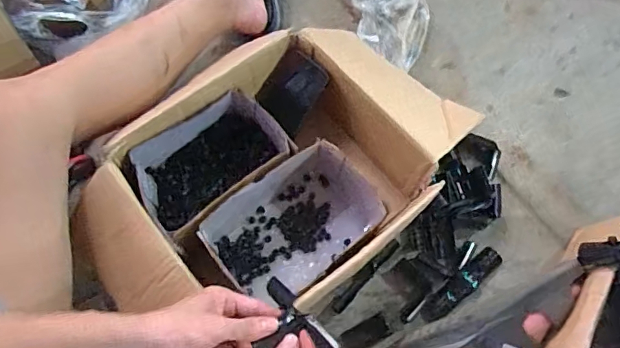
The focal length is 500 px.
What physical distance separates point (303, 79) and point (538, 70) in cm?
41.4

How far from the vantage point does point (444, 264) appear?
73.2 centimetres

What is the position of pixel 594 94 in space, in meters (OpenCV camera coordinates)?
(0.470, -0.131, 0.833)

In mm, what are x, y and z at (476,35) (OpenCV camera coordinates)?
(292, -242, 882)

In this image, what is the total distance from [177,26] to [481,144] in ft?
1.596

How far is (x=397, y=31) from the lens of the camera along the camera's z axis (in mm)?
825

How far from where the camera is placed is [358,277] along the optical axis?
706 millimetres

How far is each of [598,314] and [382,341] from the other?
265 mm

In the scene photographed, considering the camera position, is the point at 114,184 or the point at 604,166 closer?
the point at 114,184

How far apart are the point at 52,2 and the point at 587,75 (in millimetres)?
869

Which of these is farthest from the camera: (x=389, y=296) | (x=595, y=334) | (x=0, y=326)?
(x=389, y=296)

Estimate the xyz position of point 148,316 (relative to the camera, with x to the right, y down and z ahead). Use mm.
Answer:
(-149, 132, 466)

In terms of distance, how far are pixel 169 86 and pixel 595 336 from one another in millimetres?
636

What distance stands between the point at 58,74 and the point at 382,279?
1.659ft

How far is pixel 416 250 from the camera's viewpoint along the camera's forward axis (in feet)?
2.406

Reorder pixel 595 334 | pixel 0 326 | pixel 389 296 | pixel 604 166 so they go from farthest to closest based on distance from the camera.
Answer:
1. pixel 604 166
2. pixel 389 296
3. pixel 595 334
4. pixel 0 326

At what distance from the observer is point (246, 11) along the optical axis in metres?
0.802

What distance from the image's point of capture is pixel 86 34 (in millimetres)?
805

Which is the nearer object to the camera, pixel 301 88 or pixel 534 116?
pixel 301 88

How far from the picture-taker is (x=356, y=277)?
704 millimetres

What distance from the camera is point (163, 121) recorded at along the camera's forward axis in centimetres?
66.1

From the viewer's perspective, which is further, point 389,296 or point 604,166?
point 604,166

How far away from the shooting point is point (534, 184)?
0.784m
